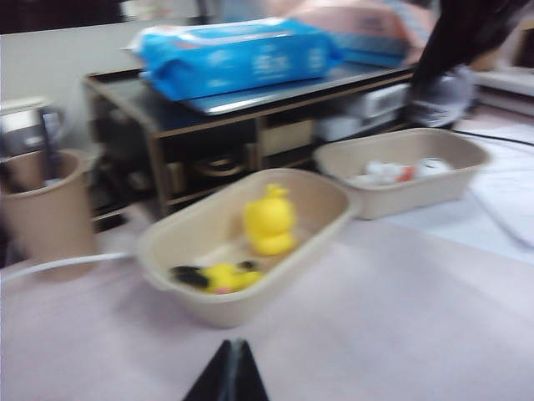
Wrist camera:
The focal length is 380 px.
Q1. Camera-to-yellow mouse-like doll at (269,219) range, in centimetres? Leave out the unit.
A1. 32.3

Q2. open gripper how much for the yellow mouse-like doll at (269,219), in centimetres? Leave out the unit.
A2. 4.5

